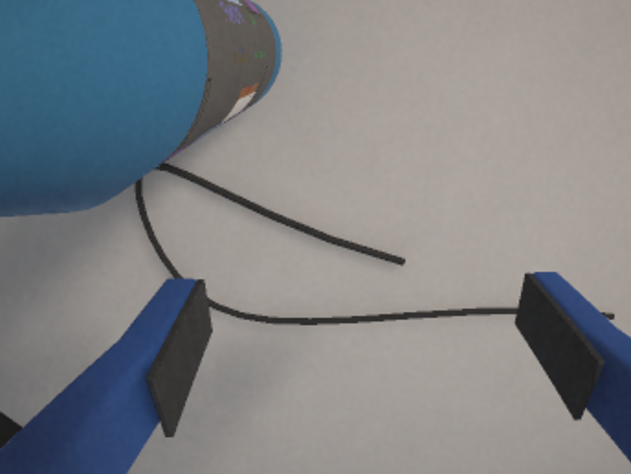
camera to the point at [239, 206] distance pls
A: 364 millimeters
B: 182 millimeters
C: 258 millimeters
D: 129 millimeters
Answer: B
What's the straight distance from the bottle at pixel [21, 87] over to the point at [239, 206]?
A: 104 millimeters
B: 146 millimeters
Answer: B
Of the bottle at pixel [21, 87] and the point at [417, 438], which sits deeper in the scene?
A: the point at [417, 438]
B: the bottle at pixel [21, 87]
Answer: A
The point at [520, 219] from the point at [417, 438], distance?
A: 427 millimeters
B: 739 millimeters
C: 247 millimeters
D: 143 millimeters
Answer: D
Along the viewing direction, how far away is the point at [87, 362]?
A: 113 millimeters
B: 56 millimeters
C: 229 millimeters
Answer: C
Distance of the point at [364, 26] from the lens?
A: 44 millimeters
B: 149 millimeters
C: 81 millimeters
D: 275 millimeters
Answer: B
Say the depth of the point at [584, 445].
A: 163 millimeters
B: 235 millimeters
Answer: B
